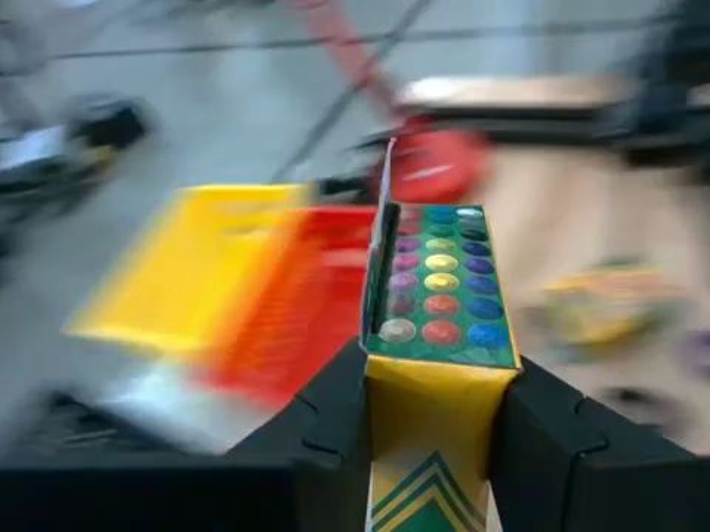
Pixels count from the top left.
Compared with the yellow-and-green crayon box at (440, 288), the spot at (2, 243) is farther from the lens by 2.48 metres.
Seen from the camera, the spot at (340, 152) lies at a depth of 2.35 metres.
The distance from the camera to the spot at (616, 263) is 0.48 metres.
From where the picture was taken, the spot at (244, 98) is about 3.05 metres away.
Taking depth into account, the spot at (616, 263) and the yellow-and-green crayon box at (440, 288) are 0.46 metres apart.
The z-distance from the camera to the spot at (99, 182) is 2.82 metres.
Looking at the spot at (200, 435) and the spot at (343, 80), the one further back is the spot at (343, 80).
